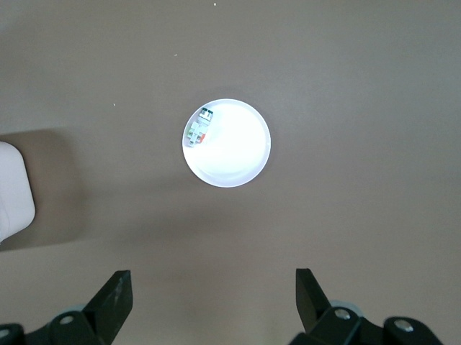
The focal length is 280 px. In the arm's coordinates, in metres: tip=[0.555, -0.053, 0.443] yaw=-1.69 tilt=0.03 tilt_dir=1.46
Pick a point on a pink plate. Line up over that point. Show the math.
Pink plate: pixel (238, 154)
Where the gripper would land: (232, 177)
Gap right in the picture ≈ 0.013 m
Gap up in the picture ≈ 0.048 m
Picture right, in the arm's axes = (cos(yaw), sin(yaw)) = (cos(-1.69), sin(-1.69)) = (-0.119, -0.993)
Picture up, in the arm's axes = (-sin(yaw), cos(yaw)) = (0.993, -0.119)
Move = gap right * picture right + gap up * picture up = 0.013 * (-0.119, -0.993) + 0.048 * (0.993, -0.119) = (0.046, -0.019) m
Goal = tip + move = (0.555, -0.053) + (0.046, -0.019) = (0.601, -0.072) m
Distance to move = sqrt(0.046^2 + (-0.019)^2) = 0.050 m
Lined up before the move (within 0.02 m)? 0.050 >= 0.02, so no
